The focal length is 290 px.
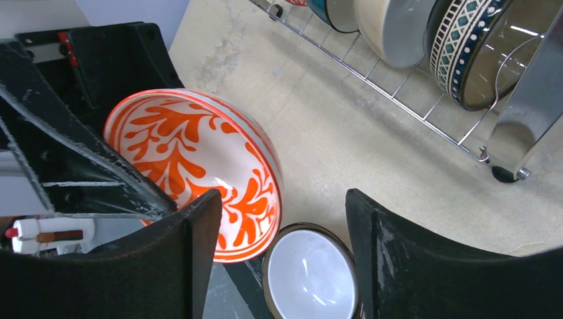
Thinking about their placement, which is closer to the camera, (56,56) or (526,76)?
(526,76)

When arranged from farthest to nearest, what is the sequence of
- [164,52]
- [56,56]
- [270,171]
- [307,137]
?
[307,137], [164,52], [56,56], [270,171]

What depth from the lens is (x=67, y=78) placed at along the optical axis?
0.184 meters

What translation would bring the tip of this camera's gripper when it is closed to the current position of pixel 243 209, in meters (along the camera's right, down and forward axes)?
(-0.026, 0.014, 0.036)

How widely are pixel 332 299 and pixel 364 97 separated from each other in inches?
9.32

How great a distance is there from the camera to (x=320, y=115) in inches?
15.28

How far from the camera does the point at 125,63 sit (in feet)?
0.672

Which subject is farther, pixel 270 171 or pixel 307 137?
pixel 307 137

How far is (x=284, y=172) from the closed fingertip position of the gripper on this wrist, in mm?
269

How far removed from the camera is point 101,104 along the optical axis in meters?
0.193

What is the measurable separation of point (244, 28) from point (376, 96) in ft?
0.936

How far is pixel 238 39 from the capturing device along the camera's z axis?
19.97 inches

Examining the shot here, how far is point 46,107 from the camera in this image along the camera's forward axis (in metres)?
0.147

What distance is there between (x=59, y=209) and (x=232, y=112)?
123 mm

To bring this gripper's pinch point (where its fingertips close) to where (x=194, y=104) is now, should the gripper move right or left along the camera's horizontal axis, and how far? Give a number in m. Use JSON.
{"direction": "left", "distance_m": 0.054}

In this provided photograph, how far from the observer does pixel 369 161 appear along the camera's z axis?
0.341 meters

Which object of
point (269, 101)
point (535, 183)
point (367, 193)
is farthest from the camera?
point (269, 101)

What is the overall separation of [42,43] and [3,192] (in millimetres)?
748

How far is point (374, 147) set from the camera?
0.338 metres

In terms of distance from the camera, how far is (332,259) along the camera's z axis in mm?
312

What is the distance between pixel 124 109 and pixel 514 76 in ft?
0.918

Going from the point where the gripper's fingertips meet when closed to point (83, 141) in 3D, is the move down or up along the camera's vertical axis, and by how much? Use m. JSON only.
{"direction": "up", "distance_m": 0.027}

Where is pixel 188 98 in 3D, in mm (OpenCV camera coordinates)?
(-51, -34, 149)

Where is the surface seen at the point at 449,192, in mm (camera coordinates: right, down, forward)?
(162, 28, 285)

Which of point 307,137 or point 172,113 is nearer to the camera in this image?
point 172,113

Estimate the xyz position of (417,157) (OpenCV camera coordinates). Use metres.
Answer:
(0.139, -0.007, 0.307)

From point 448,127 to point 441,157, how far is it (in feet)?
0.104
